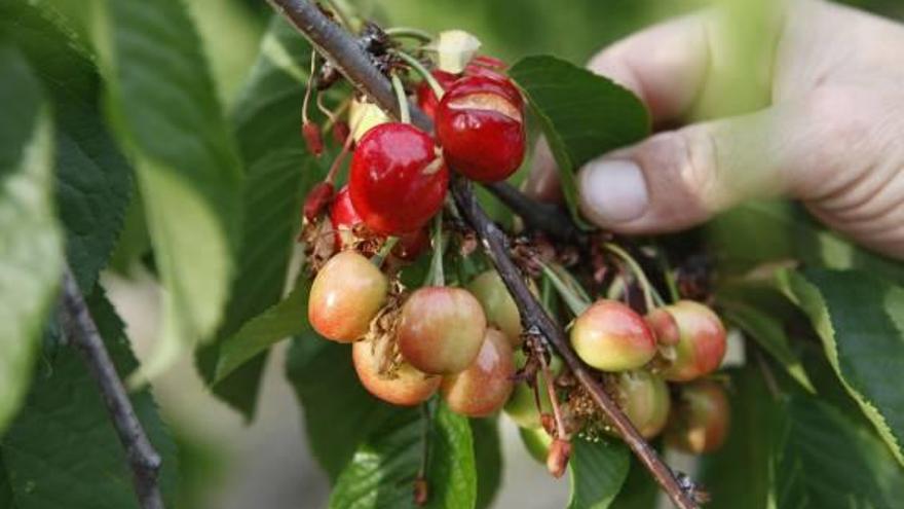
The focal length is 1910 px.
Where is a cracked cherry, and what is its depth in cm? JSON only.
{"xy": [397, 179], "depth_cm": 40.5}
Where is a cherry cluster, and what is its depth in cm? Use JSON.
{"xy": [481, 303], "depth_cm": 44.3}
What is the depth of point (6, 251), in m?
0.313
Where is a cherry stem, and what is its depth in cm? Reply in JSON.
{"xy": [438, 254], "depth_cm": 42.7}
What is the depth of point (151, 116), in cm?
31.3
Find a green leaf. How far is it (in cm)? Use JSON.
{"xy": [266, 198], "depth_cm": 51.4}
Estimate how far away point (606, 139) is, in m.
0.531
